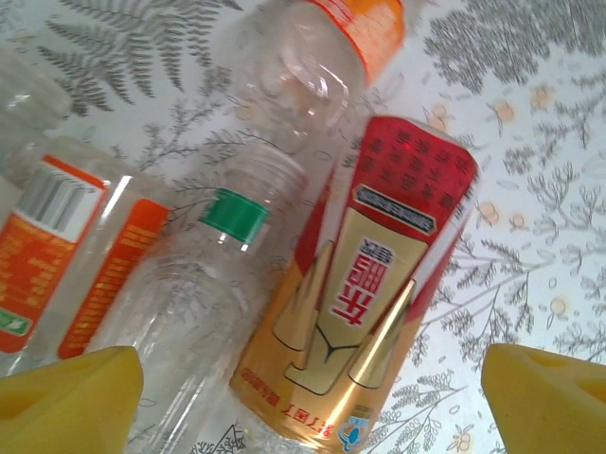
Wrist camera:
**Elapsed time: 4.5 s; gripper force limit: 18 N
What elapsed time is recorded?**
4.5 s

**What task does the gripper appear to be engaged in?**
The gripper appears to be approaching a group of bottles, possibly to pick one up.

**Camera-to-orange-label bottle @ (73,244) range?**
Estimated at 14.5cm.

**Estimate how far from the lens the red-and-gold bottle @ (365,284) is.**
Its depth is about 14.5cm.

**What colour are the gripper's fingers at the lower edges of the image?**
The gripper's fingers are yellow.

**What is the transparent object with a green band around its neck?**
It is a clear plastic bottle.

